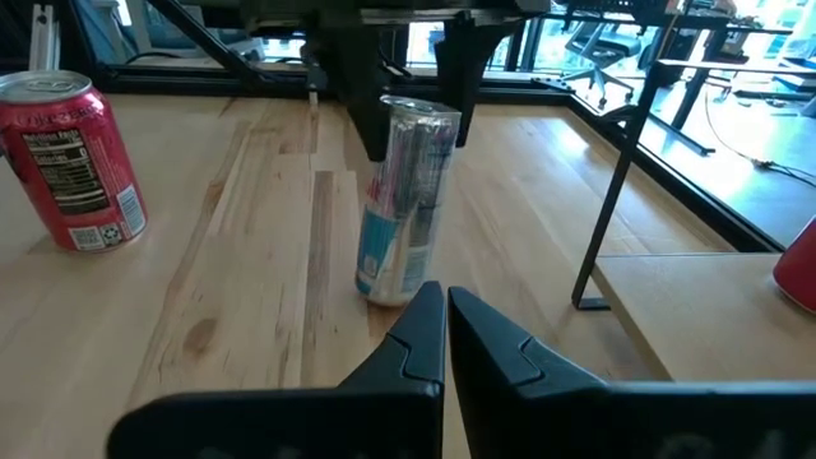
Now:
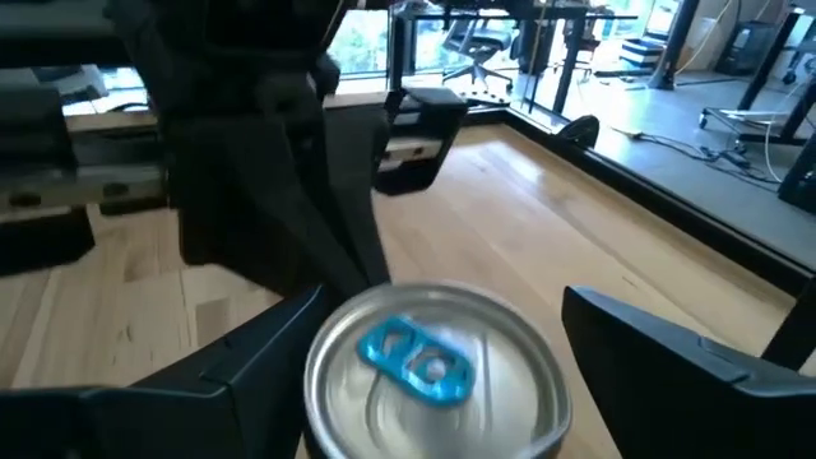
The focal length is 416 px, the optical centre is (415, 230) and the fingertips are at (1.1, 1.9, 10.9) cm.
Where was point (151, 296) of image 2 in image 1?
[292, 162]
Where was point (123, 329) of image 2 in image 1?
[276, 173]
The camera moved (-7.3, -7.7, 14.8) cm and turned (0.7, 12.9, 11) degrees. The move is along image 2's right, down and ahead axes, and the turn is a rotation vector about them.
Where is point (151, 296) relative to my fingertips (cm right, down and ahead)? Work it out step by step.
Same point in image 1: (292, 162)
Lens distortion: small
Corrected for the turn = (292, 162) rotated by (-0.7, -12.9, -11) degrees = (170, 197)
Disparity in y = 197 - 296 = -99 px
Pixels from centre = 197 - 230 = -33 px
Depth = (focal length * move down - pixels from centre * move ahead) / disparity = (416 * (-7.7) - (-33) * 14.8) / (-99) = (-3203.2 - (-488.4)) / (-99) = -2714.8 / (-99) = 27.4 cm
Right of the camera ~ -17.7 cm
Down from the camera ~ 4.4 cm
From the fingertips = (right, down, depth) - fingertips = (-17.7, 4.4, 27.4) - (1.1, 1.9, 10.9) = (-18.8, 2.5, 16.5) cm
Would closing now pinch that exact spot? no
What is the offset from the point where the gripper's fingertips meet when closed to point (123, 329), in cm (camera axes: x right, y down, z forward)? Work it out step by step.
Same point in image 1: (276, 173)
Lens distortion: small
Corrected for the turn = (276, 173) rotated by (-0.7, -12.9, -11) degrees = (153, 212)
Disparity in y = 212 - 329 = -117 px
Pixels from centre = 212 - 230 = -18 px
Depth = (focal length * move down - pixels from centre * move ahead) / disparity = (416 * (-7.7) - (-18) * 14.8) / (-117) = (-3203.2 - (-266.4)) / (-117) = -2936.8 / (-117) = 25.1 cm
Right of the camera ~ -18.0 cm
Down from the camera ~ 6.0 cm
From the fingertips = (right, down, depth) - fingertips = (-18.0, 6.0, 25.1) - (1.1, 1.9, 10.9) = (-19.1, 4.1, 14.2) cm
Would closing now pinch that exact spot? no
